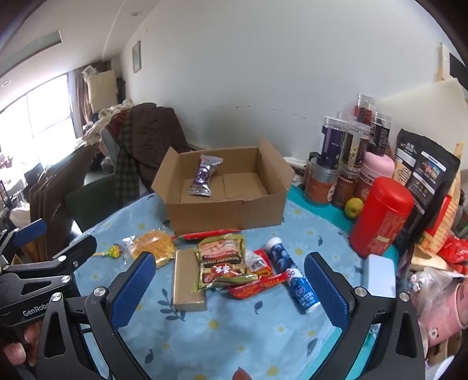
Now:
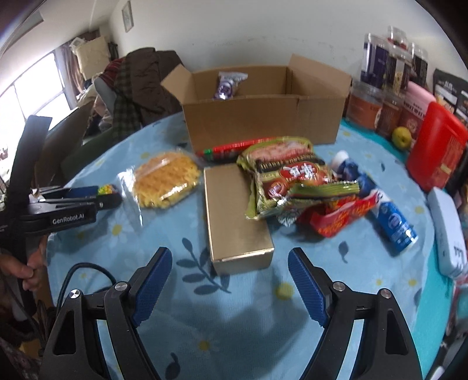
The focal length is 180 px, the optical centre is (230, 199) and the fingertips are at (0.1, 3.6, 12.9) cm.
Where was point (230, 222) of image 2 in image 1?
[186, 285]
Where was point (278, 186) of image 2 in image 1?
[209, 277]
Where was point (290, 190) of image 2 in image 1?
[215, 279]
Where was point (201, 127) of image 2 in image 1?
[178, 217]
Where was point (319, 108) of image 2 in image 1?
[262, 204]
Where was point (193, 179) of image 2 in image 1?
[171, 254]
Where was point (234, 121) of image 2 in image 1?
[199, 216]
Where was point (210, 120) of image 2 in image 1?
[183, 214]
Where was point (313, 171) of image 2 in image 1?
[229, 270]
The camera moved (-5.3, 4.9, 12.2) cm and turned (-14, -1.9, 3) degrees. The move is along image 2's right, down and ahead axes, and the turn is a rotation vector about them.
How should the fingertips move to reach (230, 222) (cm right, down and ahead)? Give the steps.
In image 1: (186, 285)
Lens distortion: too large to triangulate
Estimated depth ≈ 13.6 cm
Right of the camera = (x − centre x) × depth ÷ focal length = (230 − 230) × 13.6 ÷ 180 = 0.0 cm
Down from the camera = (y − centre y) × depth ÷ focal length = (222 − 199) × 13.6 ÷ 180 = 1.7 cm
From the fingertips = (right, down, depth) − fingertips = (0.0, 1.7, 13.6) − (0.1, 3.6, 12.9) = (-0.1, -1.9, 0.7) cm
Between the fingers? maybe
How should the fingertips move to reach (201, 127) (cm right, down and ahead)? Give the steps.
In image 1: (178, 217)
Lens distortion: too large to triangulate
Estimated depth ≈ 21.4 cm
Right of the camera ≈ -3.7 cm
Down from the camera ≈ -9.1 cm
From the fingertips = (right, down, depth) − fingertips = (-3.7, -9.1, 21.4) − (0.1, 3.6, 12.9) = (-3.8, -12.7, 8.5) cm
Between the fingers? no
